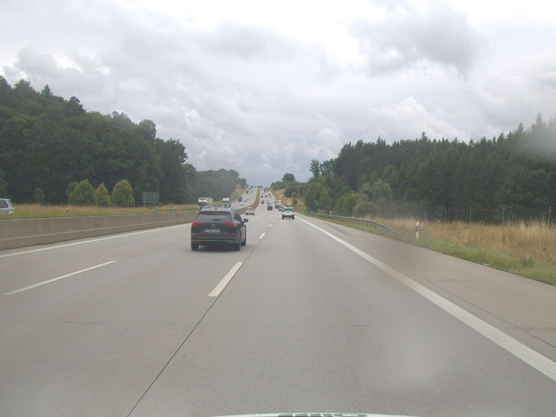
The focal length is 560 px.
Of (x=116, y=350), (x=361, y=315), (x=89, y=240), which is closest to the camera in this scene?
(x=116, y=350)

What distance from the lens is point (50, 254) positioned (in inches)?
698

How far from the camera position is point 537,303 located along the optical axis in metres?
9.16

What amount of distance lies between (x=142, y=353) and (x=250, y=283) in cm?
558

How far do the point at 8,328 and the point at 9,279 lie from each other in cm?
503

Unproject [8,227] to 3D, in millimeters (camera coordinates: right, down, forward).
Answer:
(-9454, 650, 19988)

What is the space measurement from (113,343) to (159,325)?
3.38ft

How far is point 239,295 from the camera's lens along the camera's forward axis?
9.85 meters

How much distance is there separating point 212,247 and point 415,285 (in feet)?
24.8

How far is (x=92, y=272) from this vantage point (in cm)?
1300

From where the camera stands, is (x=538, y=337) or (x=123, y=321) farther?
(x=123, y=321)

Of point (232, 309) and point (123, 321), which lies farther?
point (232, 309)

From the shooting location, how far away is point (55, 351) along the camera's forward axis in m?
5.99

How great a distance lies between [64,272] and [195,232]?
463 cm

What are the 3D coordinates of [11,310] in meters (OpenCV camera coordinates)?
(-3.92, 1.43, 8.36)

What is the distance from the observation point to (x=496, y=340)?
21.7ft

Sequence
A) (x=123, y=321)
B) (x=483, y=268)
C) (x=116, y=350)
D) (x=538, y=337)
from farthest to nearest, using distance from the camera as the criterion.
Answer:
(x=483, y=268)
(x=123, y=321)
(x=538, y=337)
(x=116, y=350)

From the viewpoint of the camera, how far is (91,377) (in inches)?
200

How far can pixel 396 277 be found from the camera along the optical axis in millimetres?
12473

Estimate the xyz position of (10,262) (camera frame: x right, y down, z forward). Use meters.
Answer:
(-7.15, 1.37, 15.25)

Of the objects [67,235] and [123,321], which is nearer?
[123,321]

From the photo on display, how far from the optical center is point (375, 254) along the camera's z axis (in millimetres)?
18429

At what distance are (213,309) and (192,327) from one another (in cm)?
131
